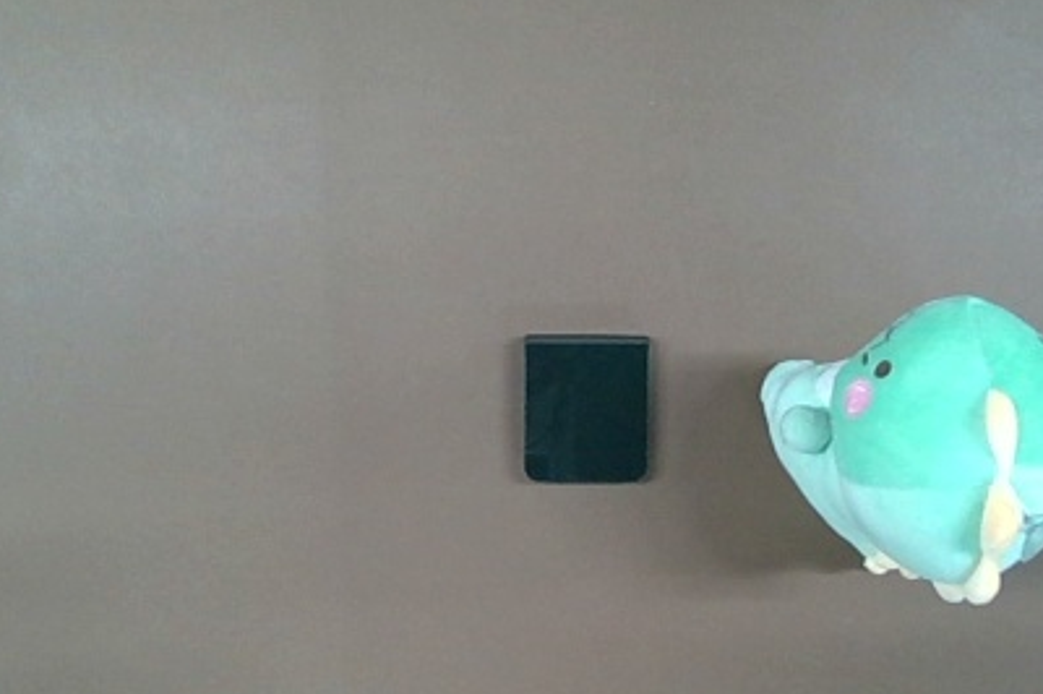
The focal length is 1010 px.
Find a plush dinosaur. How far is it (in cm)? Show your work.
Location: (932, 444)
Endpoints: (889, 330), (996, 594)
Apparent size = √((996 − 889)² + (594 − 330)²) = 285 px
Real size ≈ 12.2 cm
Distance = focal length × real size / apparent size = 1010 × 12.2 / 285 = 43.2 cm
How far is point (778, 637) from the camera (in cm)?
61.2
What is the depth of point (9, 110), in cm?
57.3
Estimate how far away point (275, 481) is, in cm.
60.3
